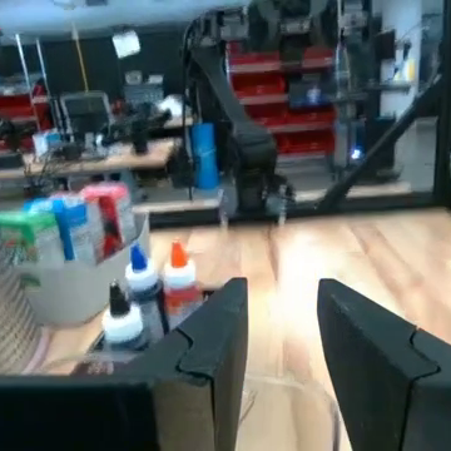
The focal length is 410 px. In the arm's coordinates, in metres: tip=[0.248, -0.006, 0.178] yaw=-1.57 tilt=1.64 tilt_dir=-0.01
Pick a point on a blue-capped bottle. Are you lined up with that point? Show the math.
Blue-capped bottle: pixel (142, 277)
Spot straight below the gripper: below the image
Gap right in the image ≈ -0.111 m
Gap up in the image ≈ 0.240 m
Image right, in the arm's axes = (cos(yaw), sin(yaw)) = (cos(-1.57), sin(-1.57)) = (0.001, -1.000)
Image up, in the arm's axes = (-sin(yaw), cos(yaw)) = (1.000, 0.001)
Move = gap right × image right + gap up × image up = -0.111 × (0.001, -1.000) + 0.240 × (1.000, 0.001) = (0.240, 0.111) m
New position = tip + move = (0.248, -0.006) + (0.240, 0.111) = (0.488, 0.105) m
Length of the move = √(0.240² + 0.111²) = 0.264 m
Lined up (within 0.02 m)? 0.264 ≥ 0.02, so no
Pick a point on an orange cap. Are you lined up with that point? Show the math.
Orange cap: pixel (178, 258)
Spot straight below the gripper: below the image
Gap right in the image ≈ -0.076 m
Gap up in the image ≈ 0.242 m
Image right, in the arm's axes = (cos(yaw), sin(yaw)) = (cos(-1.57), sin(-1.57)) = (0.001, -1.000)
Image up, in the arm's axes = (-sin(yaw), cos(yaw)) = (1.000, 0.001)
Move = gap right × image right + gap up × image up = -0.076 × (0.001, -1.000) + 0.242 × (1.000, 0.001) = (0.242, 0.076) m
New position = tip + move = (0.248, -0.006) + (0.242, 0.076) = (0.490, 0.070) m
Length of the move = √(0.242² + 0.076²) = 0.254 m
Lined up (within 0.02 m)? 0.254 ≥ 0.02, so no
